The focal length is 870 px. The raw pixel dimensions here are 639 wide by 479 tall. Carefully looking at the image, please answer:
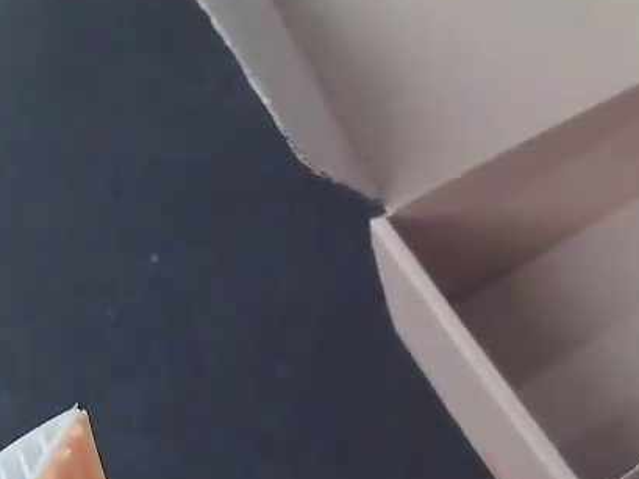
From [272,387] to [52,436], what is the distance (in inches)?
10.21

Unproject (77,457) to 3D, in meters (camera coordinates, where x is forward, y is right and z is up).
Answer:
(0.120, -0.037, -0.032)

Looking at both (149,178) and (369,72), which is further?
(149,178)

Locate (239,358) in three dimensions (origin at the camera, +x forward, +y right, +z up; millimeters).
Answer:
(388, -37, -53)

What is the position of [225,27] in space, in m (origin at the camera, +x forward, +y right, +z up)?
(0.256, -0.030, 0.065)

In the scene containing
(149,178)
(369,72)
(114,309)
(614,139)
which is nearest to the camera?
(369,72)

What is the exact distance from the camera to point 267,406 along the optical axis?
0.372 m

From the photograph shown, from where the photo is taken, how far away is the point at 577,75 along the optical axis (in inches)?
12.72

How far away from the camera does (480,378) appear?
0.898 feet

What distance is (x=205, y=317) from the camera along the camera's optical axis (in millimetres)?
402

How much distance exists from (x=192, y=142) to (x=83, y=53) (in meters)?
0.127

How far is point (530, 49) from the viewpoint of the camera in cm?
32.3

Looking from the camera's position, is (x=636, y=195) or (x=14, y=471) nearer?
(x=14, y=471)

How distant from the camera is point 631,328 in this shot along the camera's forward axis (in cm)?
36.1

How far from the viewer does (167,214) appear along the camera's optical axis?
439mm

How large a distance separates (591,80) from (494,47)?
0.135 feet

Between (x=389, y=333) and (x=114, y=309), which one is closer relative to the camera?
(x=389, y=333)

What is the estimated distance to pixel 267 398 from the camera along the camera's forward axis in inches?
14.73

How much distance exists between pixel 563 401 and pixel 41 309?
26.0 cm

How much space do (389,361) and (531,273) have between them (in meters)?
0.076

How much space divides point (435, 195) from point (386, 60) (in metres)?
0.055

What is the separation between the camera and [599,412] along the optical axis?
343mm

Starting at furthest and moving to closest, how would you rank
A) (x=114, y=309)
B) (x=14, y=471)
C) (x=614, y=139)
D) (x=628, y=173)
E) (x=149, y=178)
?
(x=149, y=178)
(x=114, y=309)
(x=628, y=173)
(x=614, y=139)
(x=14, y=471)
